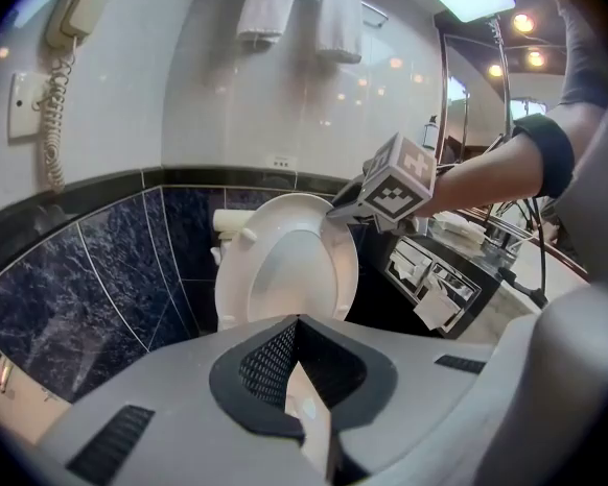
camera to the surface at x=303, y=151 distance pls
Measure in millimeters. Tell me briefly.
The surface at x=303, y=151 appears at a camera distance of 479 millimeters.
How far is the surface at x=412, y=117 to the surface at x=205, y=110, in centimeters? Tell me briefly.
Straight-line distance, the surface at x=412, y=117 to the surface at x=205, y=110: 80.3 centimeters.
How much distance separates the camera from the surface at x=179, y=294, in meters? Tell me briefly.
The surface at x=179, y=294 has a depth from the camera of 0.555 meters.
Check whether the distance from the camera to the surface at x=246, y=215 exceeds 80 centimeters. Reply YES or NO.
NO
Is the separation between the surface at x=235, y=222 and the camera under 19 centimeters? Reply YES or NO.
NO
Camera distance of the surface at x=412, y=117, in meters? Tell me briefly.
The surface at x=412, y=117 has a depth from the camera of 0.497 meters.
